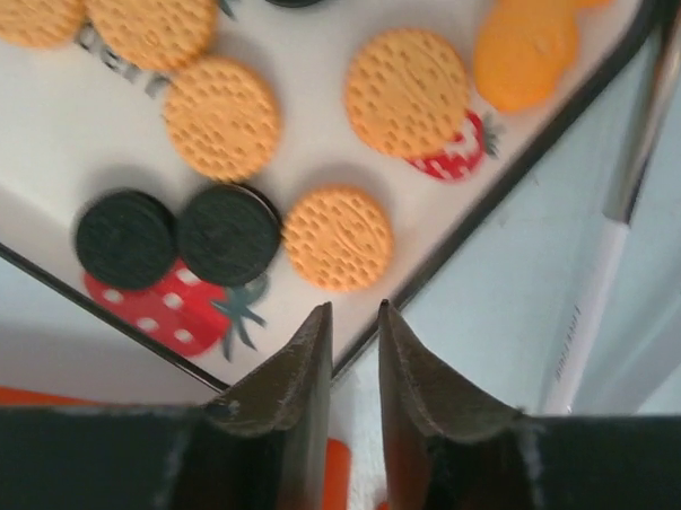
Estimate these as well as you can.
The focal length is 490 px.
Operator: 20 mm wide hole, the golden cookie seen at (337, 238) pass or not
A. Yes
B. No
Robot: B.
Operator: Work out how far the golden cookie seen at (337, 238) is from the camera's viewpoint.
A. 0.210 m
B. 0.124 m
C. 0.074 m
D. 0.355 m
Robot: A.
